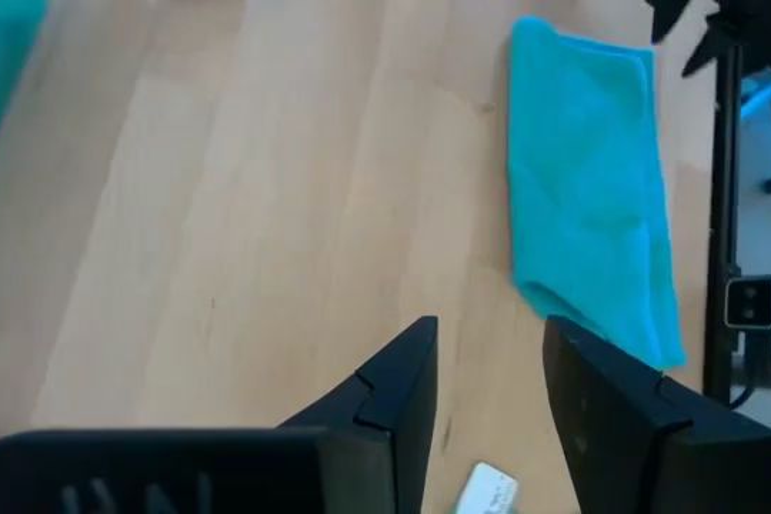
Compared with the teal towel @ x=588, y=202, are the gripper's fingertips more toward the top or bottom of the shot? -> The gripper's fingertips are closer to the bottom edge than the teal towel @ x=588, y=202.
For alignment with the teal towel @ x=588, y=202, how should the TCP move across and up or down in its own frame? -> The gripper should go 10.5 cm to the right and 2.9 cm down.
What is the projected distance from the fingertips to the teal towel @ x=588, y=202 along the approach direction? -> 28.0 cm along the approach axis.
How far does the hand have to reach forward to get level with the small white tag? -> Roughly 15.2 cm ahead of the tips.
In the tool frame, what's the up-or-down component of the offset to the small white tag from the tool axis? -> 20.7 cm down relative to the gripper axis.
